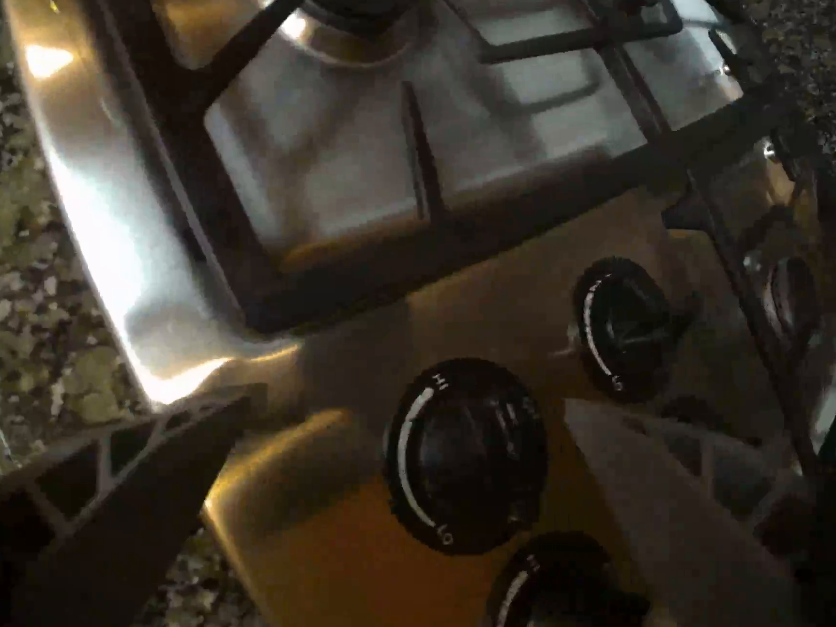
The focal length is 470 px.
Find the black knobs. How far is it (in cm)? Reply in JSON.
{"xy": [464, 456], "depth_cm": 15.6}
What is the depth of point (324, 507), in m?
0.142
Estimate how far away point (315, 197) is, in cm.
17.7
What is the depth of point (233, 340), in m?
0.143
